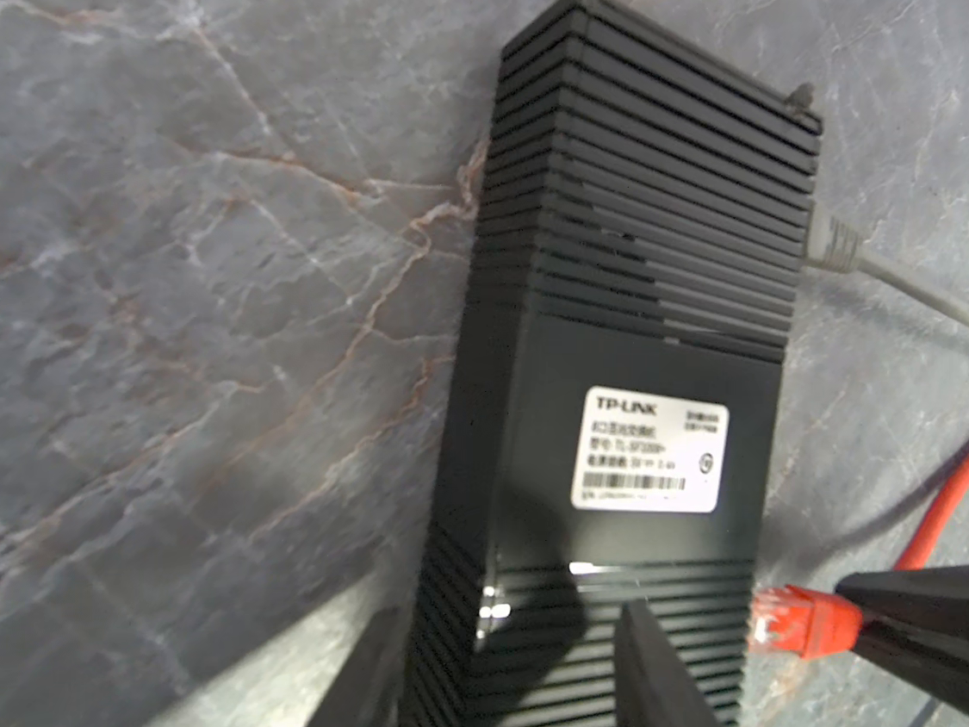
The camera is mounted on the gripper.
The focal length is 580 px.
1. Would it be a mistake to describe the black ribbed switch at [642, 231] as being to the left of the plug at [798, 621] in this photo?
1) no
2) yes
1) no
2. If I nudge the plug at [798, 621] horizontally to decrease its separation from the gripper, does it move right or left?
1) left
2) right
1) left
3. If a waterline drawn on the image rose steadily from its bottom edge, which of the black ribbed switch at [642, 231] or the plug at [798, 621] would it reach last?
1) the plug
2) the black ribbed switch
2) the black ribbed switch
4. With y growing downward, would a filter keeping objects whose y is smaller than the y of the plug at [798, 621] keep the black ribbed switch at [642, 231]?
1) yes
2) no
1) yes
